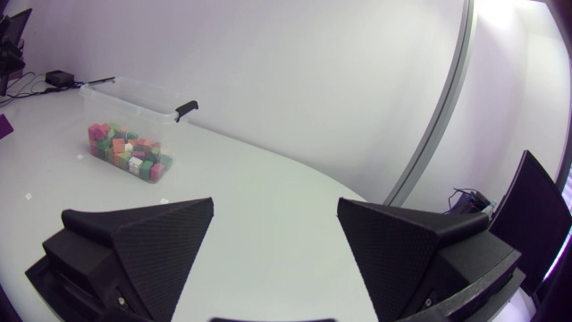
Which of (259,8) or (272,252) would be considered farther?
(259,8)

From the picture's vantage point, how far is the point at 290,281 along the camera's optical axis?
1.033ft

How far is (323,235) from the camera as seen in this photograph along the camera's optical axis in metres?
0.46

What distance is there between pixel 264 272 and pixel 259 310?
0.264 ft

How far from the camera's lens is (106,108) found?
0.30 metres

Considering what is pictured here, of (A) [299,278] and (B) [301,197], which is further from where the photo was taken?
(B) [301,197]

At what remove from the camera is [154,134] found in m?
0.34

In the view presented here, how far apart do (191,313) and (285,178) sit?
507mm

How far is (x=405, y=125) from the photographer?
788mm

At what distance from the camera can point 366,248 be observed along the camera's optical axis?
0.251ft

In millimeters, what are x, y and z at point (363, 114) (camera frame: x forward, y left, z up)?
(775, -350, 147)

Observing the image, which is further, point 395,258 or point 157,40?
point 157,40

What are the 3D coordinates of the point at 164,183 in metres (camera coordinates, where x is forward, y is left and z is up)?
(0.417, 0.265, -0.077)

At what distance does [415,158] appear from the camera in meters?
0.61

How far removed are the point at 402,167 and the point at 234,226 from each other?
854 mm

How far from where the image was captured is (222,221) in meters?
0.40

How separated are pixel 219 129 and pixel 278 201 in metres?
0.42

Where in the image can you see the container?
[134,102]
